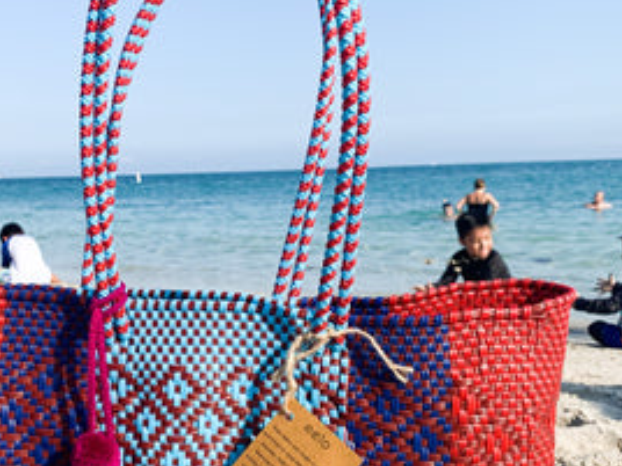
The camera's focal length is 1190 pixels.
What distance is the string loop on tag at pixel (316, 344) from the camera at?
1. 33.7 centimeters
2. 130.1 centimeters
3. 66.3 centimeters
4. 17.2 centimeters
3
Straight-line distance, the bag handle at pixel (349, 68) to the woven tote bag at pixel (179, 404)?
1. 40.1 centimeters
2. 75.2 centimeters
3. 21.3 centimeters
4. 141.3 centimeters
3
Range to the woven tote bag at pixel (179, 404)?
1. 306.1 centimeters
2. 68.0 centimeters
3. 144.3 centimeters
4. 32.1 centimeters
2
Any idea how far the point at (321, 457) is from the string loop on tag at pixel (316, 344)?
1. 4.3 centimeters
2. 6.4 centimeters
2
Need depth of the bag handle at pixel (349, 68) from the camera.
1. 66.5 centimeters
2. 24.0 centimeters
3. 110.7 centimeters
4. 39.9 centimeters
1
Depth to the point at (205, 427), please.
1. 131.0 centimeters
2. 68.0 centimeters
3. 35.3 centimeters
2
What's the distance to the point at (196, 337) from the camera position?
1. 154.8 centimeters
2. 67.8 centimeters
3. 102.5 centimeters
2
